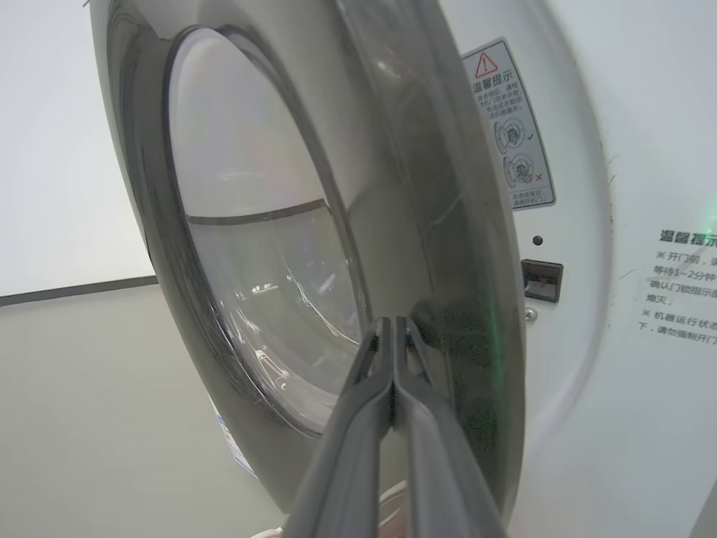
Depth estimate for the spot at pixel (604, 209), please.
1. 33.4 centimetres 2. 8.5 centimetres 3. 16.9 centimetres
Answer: 3
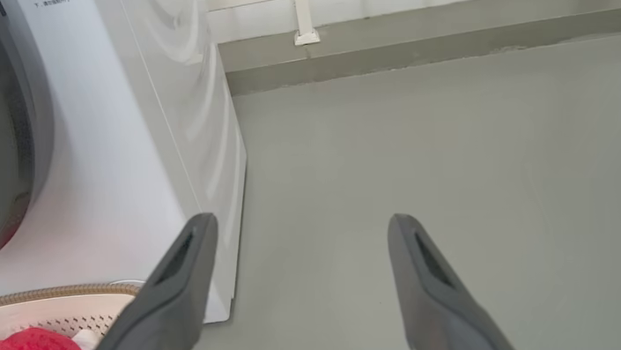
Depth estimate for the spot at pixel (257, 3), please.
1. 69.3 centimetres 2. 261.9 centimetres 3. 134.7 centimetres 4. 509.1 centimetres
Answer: 3
